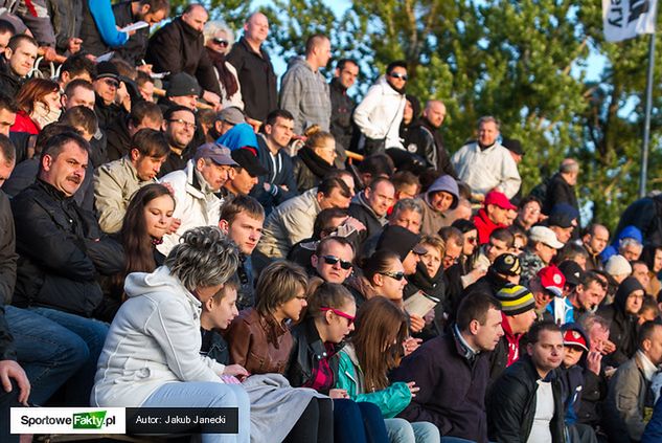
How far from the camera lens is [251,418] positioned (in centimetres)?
653

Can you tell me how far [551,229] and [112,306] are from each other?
8.03 meters

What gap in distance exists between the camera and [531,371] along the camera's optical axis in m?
9.06

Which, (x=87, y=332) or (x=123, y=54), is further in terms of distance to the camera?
(x=123, y=54)

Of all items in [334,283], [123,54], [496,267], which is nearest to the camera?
[334,283]

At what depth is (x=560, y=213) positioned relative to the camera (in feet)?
51.8

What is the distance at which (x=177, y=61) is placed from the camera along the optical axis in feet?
47.2

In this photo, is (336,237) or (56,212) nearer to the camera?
(56,212)

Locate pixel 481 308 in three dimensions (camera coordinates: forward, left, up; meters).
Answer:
(8.55, -0.92, -0.53)

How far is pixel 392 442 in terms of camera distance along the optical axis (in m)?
7.39

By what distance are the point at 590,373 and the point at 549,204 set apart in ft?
23.7

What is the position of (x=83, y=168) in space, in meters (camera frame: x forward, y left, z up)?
(7.54, 1.34, 0.29)

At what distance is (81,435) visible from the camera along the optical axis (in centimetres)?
498

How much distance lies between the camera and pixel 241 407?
603 cm

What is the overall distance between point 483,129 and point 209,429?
1137 centimetres

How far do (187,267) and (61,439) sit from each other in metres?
1.21

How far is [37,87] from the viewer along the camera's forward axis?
32.7ft

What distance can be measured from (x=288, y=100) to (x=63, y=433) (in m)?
10.8

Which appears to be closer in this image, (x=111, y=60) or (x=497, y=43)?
(x=111, y=60)

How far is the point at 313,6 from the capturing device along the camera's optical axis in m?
27.7

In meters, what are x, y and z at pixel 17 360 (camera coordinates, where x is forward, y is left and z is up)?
(6.32, 1.42, -0.63)

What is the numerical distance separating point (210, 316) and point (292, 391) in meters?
0.53

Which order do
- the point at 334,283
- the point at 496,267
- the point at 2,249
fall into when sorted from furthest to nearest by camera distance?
the point at 496,267, the point at 334,283, the point at 2,249
